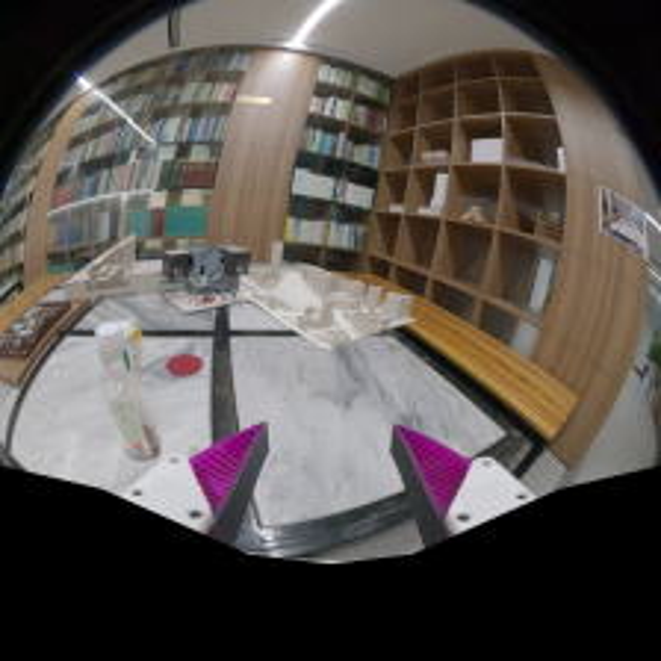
[INFO] nearer the camera, the wooden bench seen at (x=488, y=370) or the surface at (x=299, y=166): The wooden bench seen at (x=488, y=370).
[INFO] nearer the camera, the surface at (x=408, y=234) or the surface at (x=305, y=216): The surface at (x=408, y=234).
[INFO] nearer the camera, the surface at (x=278, y=506) or the surface at (x=264, y=473): The surface at (x=278, y=506).
[INFO] depth at the surface at (x=222, y=172): 6 ft.
[INFO] camera-to-surface at (x=219, y=243) distance: 7 ft.
[INFO] the surface at (x=222, y=172) → the surface at (x=299, y=166) length: 3 ft.
